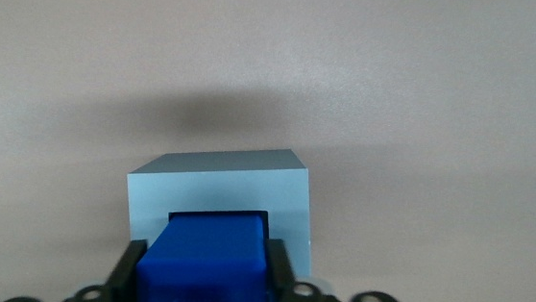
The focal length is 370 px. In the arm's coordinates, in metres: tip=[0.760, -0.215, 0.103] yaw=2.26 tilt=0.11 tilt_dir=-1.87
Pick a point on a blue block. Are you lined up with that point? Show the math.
Blue block: pixel (201, 279)
Spot straight below the gripper: (209, 248)
Error right in the picture ≈ 0.001 m
Error up in the picture ≈ 0.001 m
Picture right, in the arm's axes = (cos(yaw), sin(yaw)) = (cos(2.26), sin(2.26)) = (-0.636, 0.772)
Picture up, in the arm's axes = (-sin(yaw), cos(yaw)) = (-0.772, -0.636)
Move = error right · picture right + error up · picture up = 0.001 · (-0.636, 0.772) + 0.001 · (-0.772, -0.636) = (-0.001, 0.000) m
New position = tip + move = (0.760, -0.215) + (-0.001, 0.000) = (0.759, -0.215) m
Distance to move = √((-0.001)² + 0.000²) = 0.001 m
Lined up (within 0.02 m)? 0.001 < 0.02, so yes
